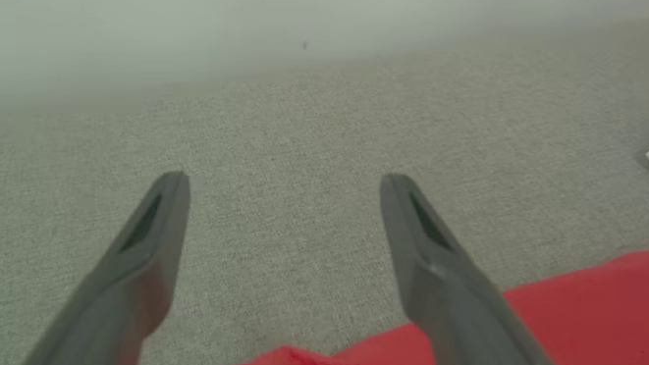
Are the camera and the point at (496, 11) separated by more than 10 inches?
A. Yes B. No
A. Yes
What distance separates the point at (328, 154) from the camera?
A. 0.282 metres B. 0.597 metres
A. 0.282 metres
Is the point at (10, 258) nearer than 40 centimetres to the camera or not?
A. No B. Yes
B. Yes
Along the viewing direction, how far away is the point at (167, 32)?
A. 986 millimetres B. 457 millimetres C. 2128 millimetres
B. 457 millimetres
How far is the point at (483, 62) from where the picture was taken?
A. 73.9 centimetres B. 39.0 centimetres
B. 39.0 centimetres
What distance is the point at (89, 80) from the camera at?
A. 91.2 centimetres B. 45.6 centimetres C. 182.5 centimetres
B. 45.6 centimetres
